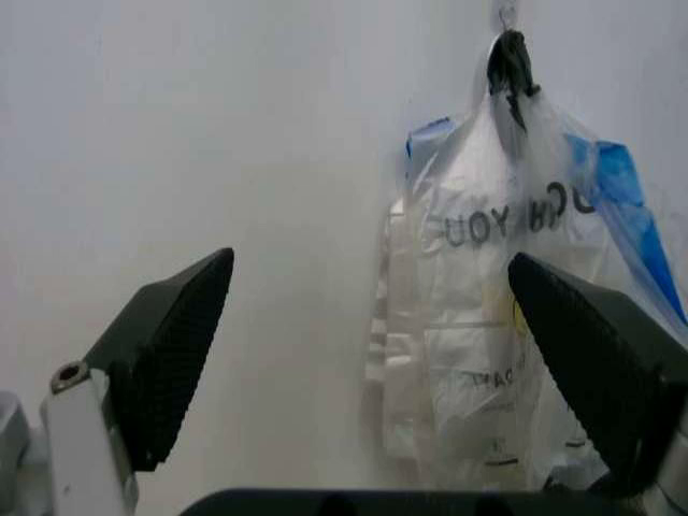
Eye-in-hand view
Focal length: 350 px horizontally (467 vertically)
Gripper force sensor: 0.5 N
**Question:** What's the length of the vector from the hanging bags at (495, 323) to point (474, 103)?
**Answer:** around 8.5 inches

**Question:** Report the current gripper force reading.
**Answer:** 0.5 N

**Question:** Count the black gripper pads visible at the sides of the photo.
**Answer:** Two pads

**Question:** what depth is the hanging bags at (495, 323) at
**Answer:** around 17.0 inches

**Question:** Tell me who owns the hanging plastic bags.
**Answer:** Can't tell from the photo

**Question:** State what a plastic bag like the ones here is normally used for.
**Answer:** It is normally used for carrying items such as shopping.

